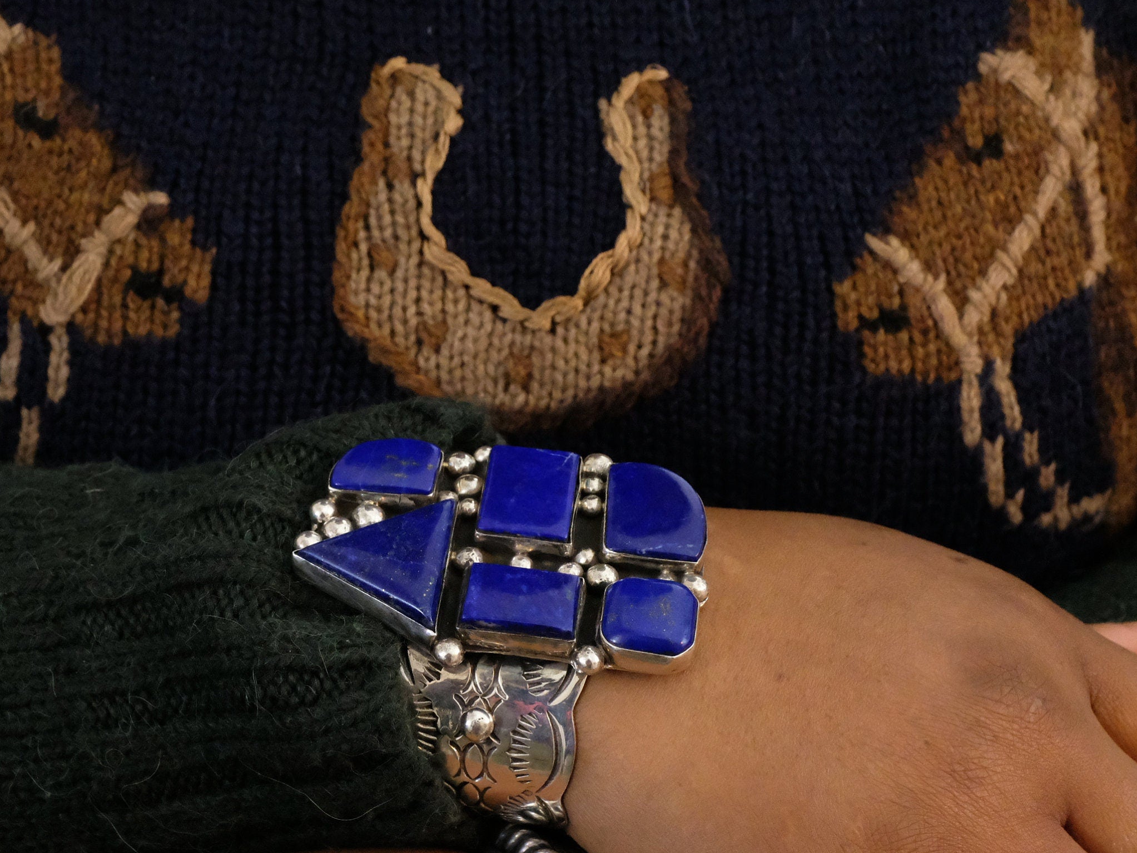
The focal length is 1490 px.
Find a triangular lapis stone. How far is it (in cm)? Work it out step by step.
Pixel: (389, 563)
Endpoints: (304, 570), (446, 555)
Size in pixels = sqrt((446 - 304)**2 + (570 - 555)**2) = 143 px
Real size ~ 2.5 cm
Depth = focal length * real size / size in pixels = 1490 * 2.5 / 143 = 26.0 cm
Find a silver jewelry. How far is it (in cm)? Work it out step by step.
Pixel: (512, 551)
Endpoints: (312, 521), (706, 585)
Size in pixels = sqrt((706 - 312)**2 + (585 - 521)**2) = 399 px
Real size ~ 7.0 cm
Depth = focal length * real size / size in pixels = 1490 * 7.0 / 399 = 26.1 cm
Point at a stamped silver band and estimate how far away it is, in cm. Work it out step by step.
Pixel: (499, 730)
Endpoints: (414, 646), (567, 822)
Size in pixels = sqrt((567 - 414)**2 + (822 - 646)**2) = 233 px
Real size ~ 4.0 cm
Depth = focal length * real size / size in pixels = 1490 * 4.0 / 233 = 25.6 cm
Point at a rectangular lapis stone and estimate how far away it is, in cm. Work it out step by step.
Pixel: (521, 601)
Endpoints: (466, 596), (579, 606)
Size in pixels = sqrt((579 - 466)**2 + (606 - 596)**2) = 113 px
Real size ~ 1.9 cm
Depth = focal length * real size / size in pixels = 1490 * 1.9 / 113 = 25.1 cm
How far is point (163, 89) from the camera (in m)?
0.324
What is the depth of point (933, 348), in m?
0.324
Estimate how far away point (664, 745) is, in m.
0.256
